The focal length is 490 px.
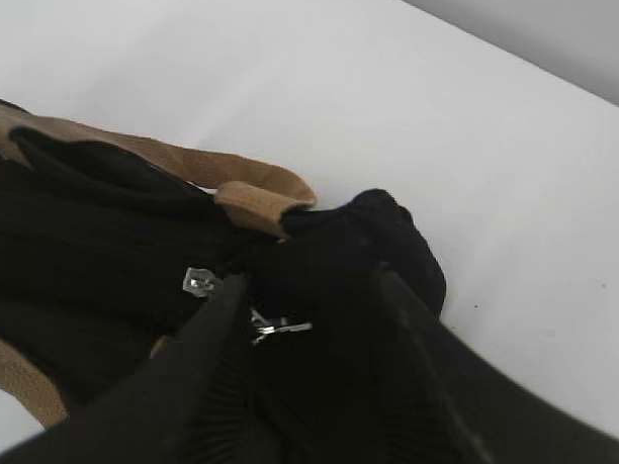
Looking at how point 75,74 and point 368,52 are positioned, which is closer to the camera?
point 368,52

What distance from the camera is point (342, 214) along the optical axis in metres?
0.152

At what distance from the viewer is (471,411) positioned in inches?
2.68

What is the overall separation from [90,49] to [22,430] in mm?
328

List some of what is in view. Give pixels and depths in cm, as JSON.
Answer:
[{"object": "slider", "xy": [202, 280], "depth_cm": 15.3}]

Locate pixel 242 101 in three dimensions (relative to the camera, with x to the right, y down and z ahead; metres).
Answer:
(-0.056, -0.108, 0.407)

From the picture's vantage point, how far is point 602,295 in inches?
11.86

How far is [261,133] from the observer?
392mm

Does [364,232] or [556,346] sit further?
[556,346]

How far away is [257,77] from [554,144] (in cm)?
23.4

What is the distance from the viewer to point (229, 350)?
9.4 cm

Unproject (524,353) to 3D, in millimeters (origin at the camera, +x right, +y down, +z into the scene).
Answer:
(128, 72, 301)

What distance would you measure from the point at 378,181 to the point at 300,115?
0.282 ft

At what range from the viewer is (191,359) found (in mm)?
82

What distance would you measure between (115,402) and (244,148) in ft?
1.097

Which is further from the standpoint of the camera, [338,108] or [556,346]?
[338,108]

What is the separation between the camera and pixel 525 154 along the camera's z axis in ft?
1.117

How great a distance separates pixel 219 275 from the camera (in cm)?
15.4
